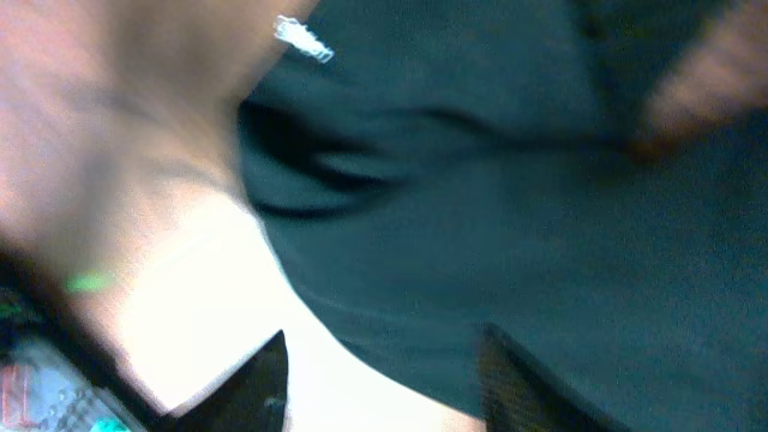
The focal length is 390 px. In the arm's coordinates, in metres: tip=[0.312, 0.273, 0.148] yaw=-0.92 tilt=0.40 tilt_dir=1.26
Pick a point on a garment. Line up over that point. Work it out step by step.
Garment: pixel (460, 208)
Going straight down, the gripper lands at: (440, 245)
Error right in the picture ≈ 0.012 m
Error up in the picture ≈ 0.024 m
Picture right, in the arm's axes = (cos(yaw), sin(yaw)) = (cos(-0.92), sin(-0.92)) = (0.606, -0.796)
Picture up, in the arm's axes = (-sin(yaw), cos(yaw)) = (0.796, 0.606)
Move = error right × picture right + error up × picture up = 0.012 × (0.606, -0.796) + 0.024 × (0.796, 0.606) = (0.026, 0.005) m
Goal = tip + move = (0.312, 0.273) + (0.026, 0.005) = (0.338, 0.278) m
Length of the move = √(0.026² + 0.005²) = 0.026 m
Lined up before moving (within 0.02 m)? 0.026 ≥ 0.02, so no
